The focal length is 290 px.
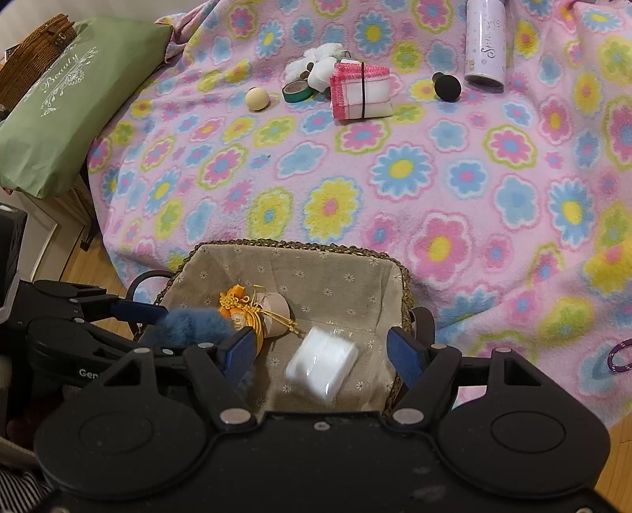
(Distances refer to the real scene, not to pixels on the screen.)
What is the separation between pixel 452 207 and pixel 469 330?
0.11 meters

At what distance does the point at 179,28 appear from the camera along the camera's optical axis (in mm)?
453

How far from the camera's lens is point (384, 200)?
10.71 inches

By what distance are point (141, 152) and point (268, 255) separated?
14.60 inches

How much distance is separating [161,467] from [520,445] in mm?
68

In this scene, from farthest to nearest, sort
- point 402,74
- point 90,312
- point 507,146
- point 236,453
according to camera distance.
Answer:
point 402,74, point 507,146, point 90,312, point 236,453

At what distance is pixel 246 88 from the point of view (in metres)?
0.45

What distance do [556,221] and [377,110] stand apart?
9.66 inches

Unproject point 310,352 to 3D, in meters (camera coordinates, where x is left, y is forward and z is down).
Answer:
(0.013, 0.271, 0.085)

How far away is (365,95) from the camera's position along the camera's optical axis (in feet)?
1.04

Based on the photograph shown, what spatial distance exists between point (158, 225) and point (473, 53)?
500mm

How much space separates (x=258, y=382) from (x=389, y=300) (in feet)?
0.52

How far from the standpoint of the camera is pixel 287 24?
387mm

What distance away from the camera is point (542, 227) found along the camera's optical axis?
215 millimetres

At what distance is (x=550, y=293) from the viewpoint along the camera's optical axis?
0.580 ft

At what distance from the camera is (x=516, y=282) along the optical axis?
210 millimetres

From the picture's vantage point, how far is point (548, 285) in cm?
18.0

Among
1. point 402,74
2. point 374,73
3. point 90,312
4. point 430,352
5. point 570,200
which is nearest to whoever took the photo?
point 430,352

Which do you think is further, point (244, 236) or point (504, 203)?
point (244, 236)

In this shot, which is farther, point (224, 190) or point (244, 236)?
point (224, 190)

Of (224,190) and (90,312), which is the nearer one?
(90,312)

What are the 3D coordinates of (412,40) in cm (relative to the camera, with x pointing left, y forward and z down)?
(-13.8, 34.7, -34.6)

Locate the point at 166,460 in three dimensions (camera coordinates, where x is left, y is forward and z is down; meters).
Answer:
(0.029, 0.039, 0.036)
